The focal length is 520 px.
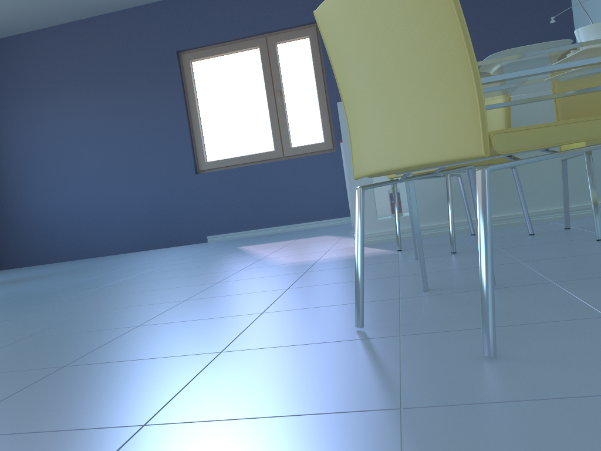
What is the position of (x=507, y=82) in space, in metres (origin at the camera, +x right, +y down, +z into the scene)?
(0.66, -0.46, 1.67)

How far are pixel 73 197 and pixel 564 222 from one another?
494cm

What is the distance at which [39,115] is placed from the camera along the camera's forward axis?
5.63 meters

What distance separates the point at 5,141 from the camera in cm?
574

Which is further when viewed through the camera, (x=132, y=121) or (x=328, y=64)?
(x=132, y=121)

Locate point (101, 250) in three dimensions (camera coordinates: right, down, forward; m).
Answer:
(-2.15, 0.27, 5.62)

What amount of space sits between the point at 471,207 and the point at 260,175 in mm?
2815

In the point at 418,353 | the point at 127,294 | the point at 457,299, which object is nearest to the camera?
the point at 418,353

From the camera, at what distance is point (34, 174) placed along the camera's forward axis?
5.70 m

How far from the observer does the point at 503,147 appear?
34.7 inches

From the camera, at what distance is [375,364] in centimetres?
91

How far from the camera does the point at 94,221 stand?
5612 millimetres

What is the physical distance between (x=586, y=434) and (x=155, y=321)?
127cm

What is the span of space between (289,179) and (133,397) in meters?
4.33

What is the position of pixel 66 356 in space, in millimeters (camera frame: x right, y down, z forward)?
(-590, 330, 1313)

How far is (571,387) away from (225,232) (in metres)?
4.78

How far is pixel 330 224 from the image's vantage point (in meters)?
5.13

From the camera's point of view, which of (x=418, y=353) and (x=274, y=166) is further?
(x=274, y=166)

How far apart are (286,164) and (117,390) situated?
430 cm

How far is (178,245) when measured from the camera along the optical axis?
17.9ft

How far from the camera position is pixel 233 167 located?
17.5 ft

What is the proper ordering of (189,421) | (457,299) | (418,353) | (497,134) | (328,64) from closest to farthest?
(189,421)
(497,134)
(418,353)
(457,299)
(328,64)

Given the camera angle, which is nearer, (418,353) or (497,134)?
(497,134)
